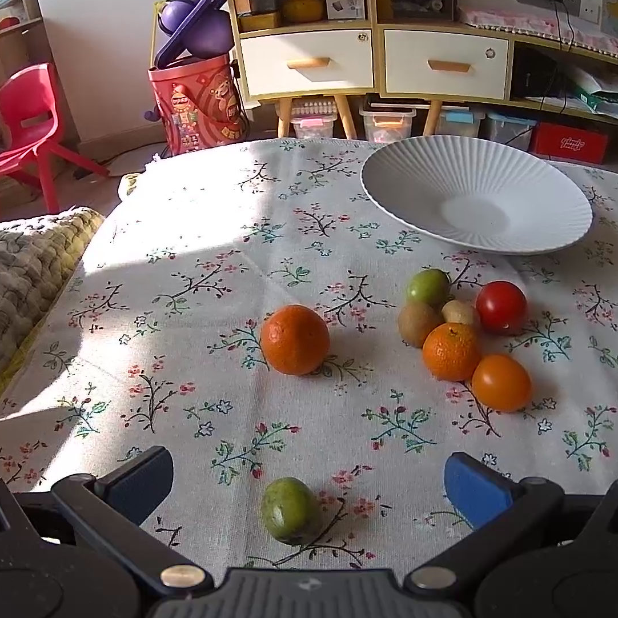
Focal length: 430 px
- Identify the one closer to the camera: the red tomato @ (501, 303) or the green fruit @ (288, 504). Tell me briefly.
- That would be the green fruit.
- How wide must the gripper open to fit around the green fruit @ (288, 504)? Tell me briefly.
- I'd estimate 1.2 inches.
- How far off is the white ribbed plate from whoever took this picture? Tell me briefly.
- Maybe 14.7 inches.
